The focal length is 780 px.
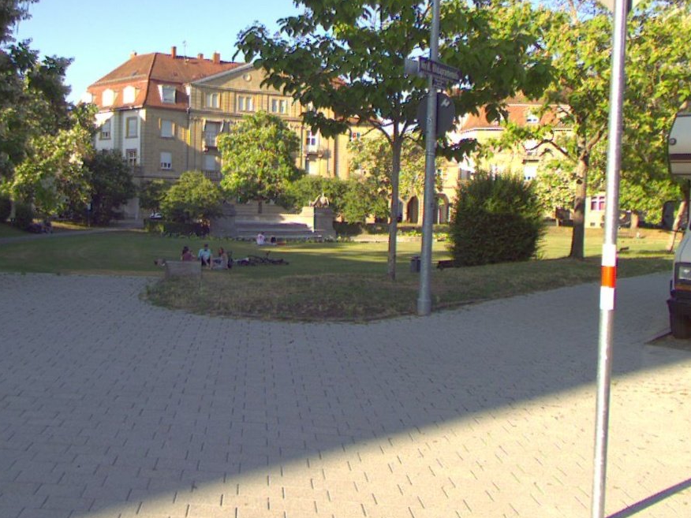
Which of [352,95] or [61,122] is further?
[61,122]

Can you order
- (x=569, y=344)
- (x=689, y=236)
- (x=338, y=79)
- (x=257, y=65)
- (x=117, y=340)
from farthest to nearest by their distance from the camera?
(x=338, y=79), (x=257, y=65), (x=689, y=236), (x=569, y=344), (x=117, y=340)

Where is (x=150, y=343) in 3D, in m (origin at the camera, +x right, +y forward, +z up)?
(-1.94, 7.62, -0.81)

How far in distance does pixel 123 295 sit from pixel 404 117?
5.91m

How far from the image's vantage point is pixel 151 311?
9.56 m

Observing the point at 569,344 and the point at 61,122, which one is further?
the point at 61,122

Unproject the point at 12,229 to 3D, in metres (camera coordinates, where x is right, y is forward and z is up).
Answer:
(-23.72, 52.87, 2.00)

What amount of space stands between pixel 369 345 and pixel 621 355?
2600 mm

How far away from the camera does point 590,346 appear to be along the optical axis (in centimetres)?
922

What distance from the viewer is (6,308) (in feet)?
29.9

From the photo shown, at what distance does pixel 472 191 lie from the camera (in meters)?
24.1

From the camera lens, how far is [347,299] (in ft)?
35.8

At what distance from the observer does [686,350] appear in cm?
945

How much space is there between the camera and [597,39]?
20.4m

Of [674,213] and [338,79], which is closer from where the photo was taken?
[674,213]

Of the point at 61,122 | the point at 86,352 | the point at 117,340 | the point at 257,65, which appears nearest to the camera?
the point at 86,352

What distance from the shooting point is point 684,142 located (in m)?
10.5

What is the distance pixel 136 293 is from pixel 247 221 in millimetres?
59799

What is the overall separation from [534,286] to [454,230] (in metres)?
8.98

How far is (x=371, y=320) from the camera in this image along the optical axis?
9.91 meters

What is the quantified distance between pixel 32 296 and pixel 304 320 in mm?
3896

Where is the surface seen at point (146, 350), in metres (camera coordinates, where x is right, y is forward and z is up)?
(-1.88, 7.23, -0.84)

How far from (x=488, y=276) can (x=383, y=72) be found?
4630 mm
